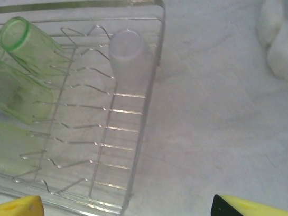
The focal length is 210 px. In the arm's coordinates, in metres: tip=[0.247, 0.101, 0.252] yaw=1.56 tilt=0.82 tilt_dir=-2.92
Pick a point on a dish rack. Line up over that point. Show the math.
Dish rack: at (140, 135)
Going straight down, the gripper lands at: (166, 201)
Offset right in the image ≈ -0.035 m
Offset up in the image ≈ 0.107 m
Image right, in the arm's axes = (cos(yaw), sin(yaw)) = (cos(1.56), sin(1.56)) = (0.011, 1.000)
Image up, in the arm's axes = (-sin(yaw), cos(yaw)) = (-1.000, 0.011)
Move = offset right × image right + offset up × image up = -0.035 × (0.011, 1.000) + 0.107 × (-1.000, 0.011) = (-0.107, -0.034) m
New position = tip + move = (0.247, 0.101) + (-0.107, -0.034) = (0.140, 0.067) m
Distance to move = √((-0.107)² + (-0.034)²) = 0.112 m
Lined up before moving (within 0.02 m)? 0.112 ≥ 0.02, so no
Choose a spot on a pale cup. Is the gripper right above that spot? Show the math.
Pale cup: at (129, 53)
Going straight down, the gripper lands at: (166, 201)
Offset right in the image ≈ -0.027 m
Offset up in the image ≈ 0.195 m
Image right, in the arm's axes = (cos(yaw), sin(yaw)) = (cos(1.56), sin(1.56)) = (0.011, 1.000)
Image up, in the arm's axes = (-sin(yaw), cos(yaw)) = (-1.000, 0.011)
Move = offset right × image right + offset up × image up = -0.027 × (0.011, 1.000) + 0.195 × (-1.000, 0.011) = (-0.195, -0.025) m
New position = tip + move = (0.247, 0.101) + (-0.195, -0.025) = (0.052, 0.076) m
Distance to move = √((-0.195)² + (-0.025)²) = 0.197 m
Lined up (within 0.02 m)? 0.197 ≥ 0.02, so no
